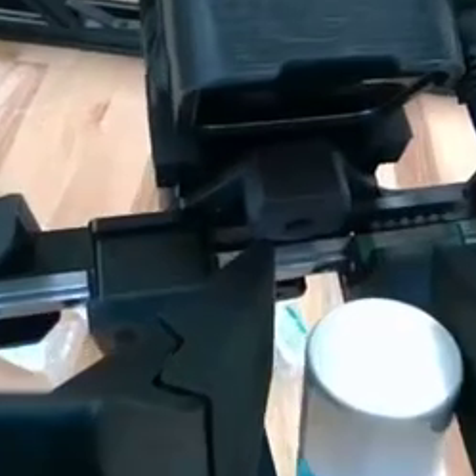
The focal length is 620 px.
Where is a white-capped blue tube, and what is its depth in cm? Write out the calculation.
Location: (385, 367)
Edge pixels: (302, 398), (451, 409)
Apparent size = √((451 - 302)² + (409 - 398)²) = 149 px
Physical size ≈ 2.0 cm
Distance from the camera = focal length × physical size / apparent size = 620 × 2.0 / 149 = 8.3 cm
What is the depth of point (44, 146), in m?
0.425
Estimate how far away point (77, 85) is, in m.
0.492
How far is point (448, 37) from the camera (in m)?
0.103
